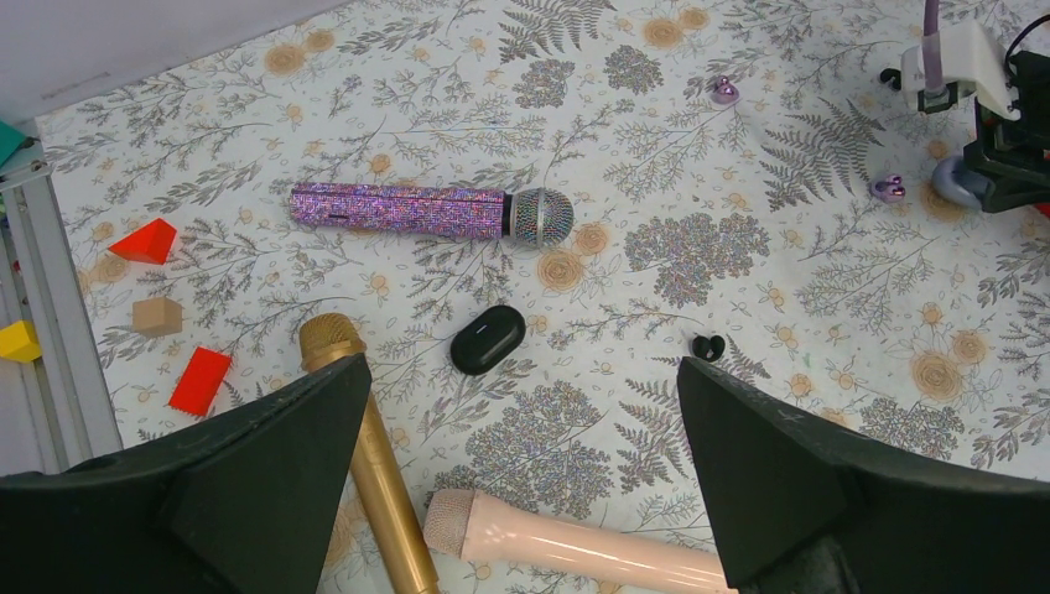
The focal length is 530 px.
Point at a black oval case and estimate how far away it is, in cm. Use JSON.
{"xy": [487, 340], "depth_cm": 42.0}
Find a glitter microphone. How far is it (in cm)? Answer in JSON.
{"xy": [526, 215], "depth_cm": 43.1}
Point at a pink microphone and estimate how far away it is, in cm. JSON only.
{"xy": [479, 531], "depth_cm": 35.3}
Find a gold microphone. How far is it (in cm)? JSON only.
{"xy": [329, 340], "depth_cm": 39.4}
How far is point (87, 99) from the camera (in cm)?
51.6
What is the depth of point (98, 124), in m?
0.51
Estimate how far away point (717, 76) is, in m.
0.53
